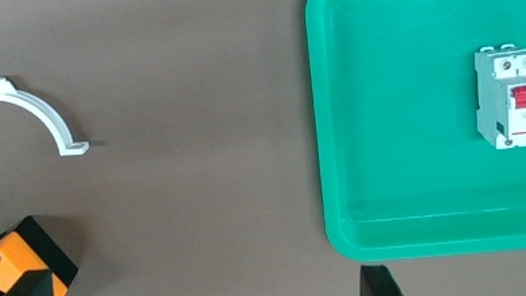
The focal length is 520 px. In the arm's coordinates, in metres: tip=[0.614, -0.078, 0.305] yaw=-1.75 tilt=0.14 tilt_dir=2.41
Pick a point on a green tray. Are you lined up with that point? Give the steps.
Green tray: pixel (326, 164)
Going straight down, the gripper lands at: (250, 73)
Offset right in the picture ≈ 0.066 m
Offset up in the picture ≈ -0.075 m
Picture right, in the arm's axes = (cos(yaw), sin(yaw)) = (cos(-1.75), sin(-1.75)) = (-0.178, -0.984)
Picture up, in the arm's axes = (-sin(yaw), cos(yaw)) = (0.984, -0.178)
Move = offset right · picture right + offset up · picture up = 0.066 · (-0.178, -0.984) + (-0.075) · (0.984, -0.178) = (-0.086, -0.052) m
Goal = tip + move = (0.614, -0.078) + (-0.086, -0.052) = (0.528, -0.130) m
Distance to move = √((-0.086)² + (-0.052)²) = 0.100 m
Lined up (within 0.02 m)? 0.100 ≥ 0.02, so no
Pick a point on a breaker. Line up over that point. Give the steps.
Breaker: pixel (517, 100)
Going straight down, the gripper lands at: (250, 73)
Offset right in the picture ≈ 0.203 m
Offset up in the picture ≈ -0.006 m
Picture right, in the arm's axes = (cos(yaw), sin(yaw)) = (cos(-1.75), sin(-1.75)) = (-0.178, -0.984)
Picture up, in the arm's axes = (-sin(yaw), cos(yaw)) = (0.984, -0.178)
Move = offset right · picture right + offset up · picture up = 0.203 · (-0.178, -0.984) + (-0.006) · (0.984, -0.178) = (-0.042, -0.199) m
Goal = tip + move = (0.614, -0.078) + (-0.042, -0.199) = (0.572, -0.277) m
Distance to move = √((-0.042)² + (-0.199)²) = 0.203 m
Lined up to begin with (within 0.02 m)? 0.203 ≥ 0.02, so no
